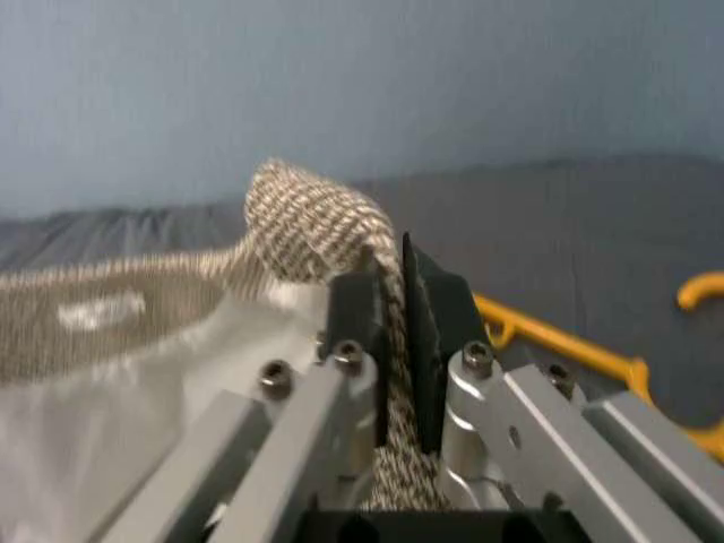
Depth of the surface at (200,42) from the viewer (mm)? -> 499
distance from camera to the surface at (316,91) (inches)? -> 19.4
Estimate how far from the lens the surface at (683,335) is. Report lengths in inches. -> 11.1
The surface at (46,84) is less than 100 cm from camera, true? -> Yes
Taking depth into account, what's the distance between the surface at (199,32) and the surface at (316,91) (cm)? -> 16.7
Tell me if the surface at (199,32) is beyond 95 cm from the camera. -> No
